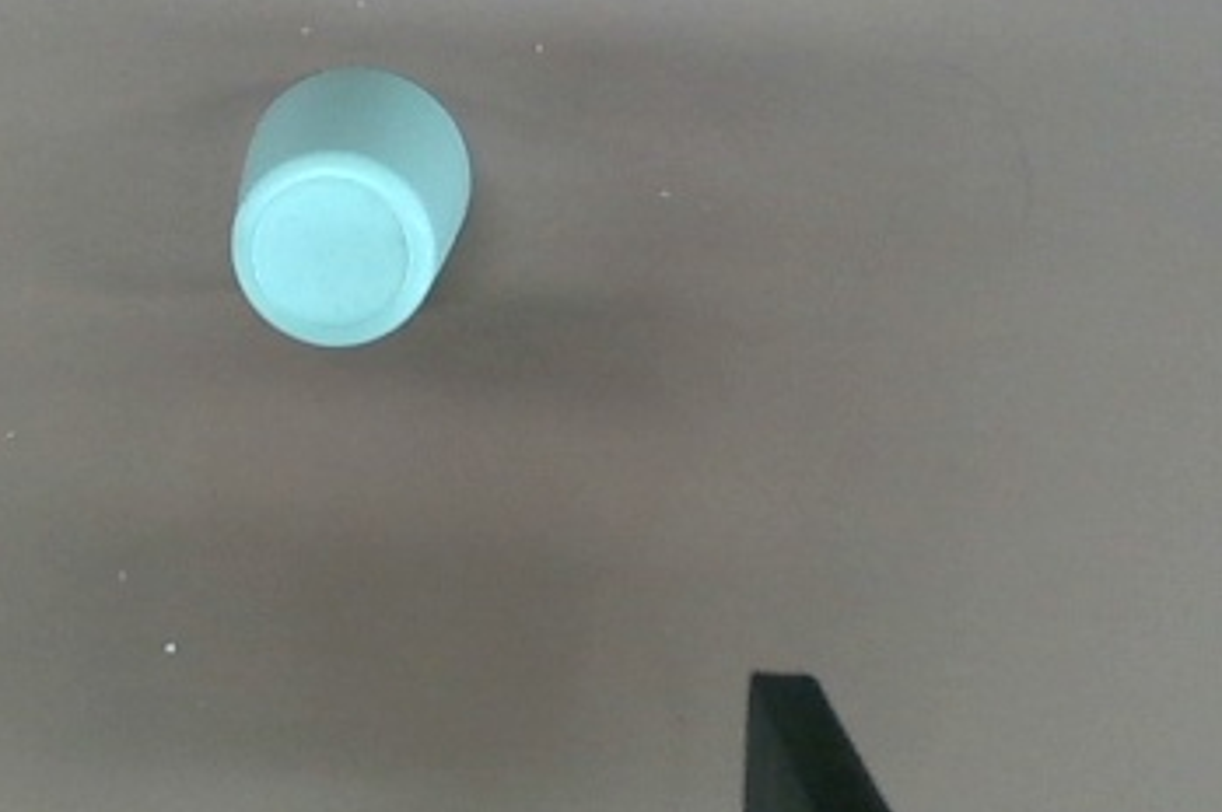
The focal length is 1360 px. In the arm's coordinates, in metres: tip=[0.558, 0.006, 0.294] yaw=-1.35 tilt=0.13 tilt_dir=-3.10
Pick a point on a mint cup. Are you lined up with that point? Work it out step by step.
Mint cup: pixel (348, 211)
Spot straight below the gripper: (419, 241)
Error right in the picture ≈ -0.020 m
Error up in the picture ≈ 0.009 m
Picture right, in the arm's axes = (cos(yaw), sin(yaw)) = (cos(-1.35), sin(-1.35)) = (0.219, -0.976)
Picture up, in the arm's axes = (-sin(yaw), cos(yaw)) = (0.976, 0.219)
Move = error right × picture right + error up × picture up = -0.020 × (0.219, -0.976) + 0.009 × (0.976, 0.219) = (0.004, 0.021) m
Goal = tip + move = (0.558, 0.006) + (0.004, 0.021) = (0.562, 0.027) m
Length of the move = √(0.004² + 0.021²) = 0.021 m
Lined up (within 0.02 m)? 0.021 ≥ 0.02, so no
